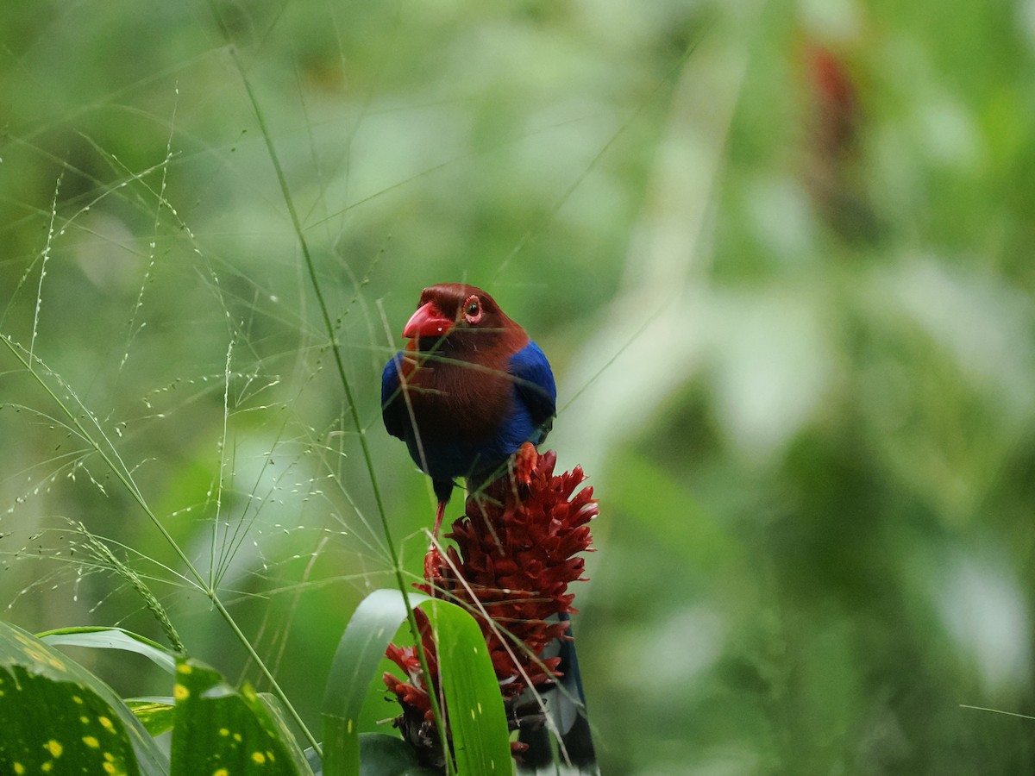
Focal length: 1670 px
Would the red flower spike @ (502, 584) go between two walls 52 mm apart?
No.
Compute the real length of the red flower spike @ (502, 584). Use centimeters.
18 cm.
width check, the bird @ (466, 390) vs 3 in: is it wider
Yes.
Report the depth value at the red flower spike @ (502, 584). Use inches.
35 in.
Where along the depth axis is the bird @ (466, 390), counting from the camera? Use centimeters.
98 cm.
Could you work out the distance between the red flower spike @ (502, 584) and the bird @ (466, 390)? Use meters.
0.14 m.
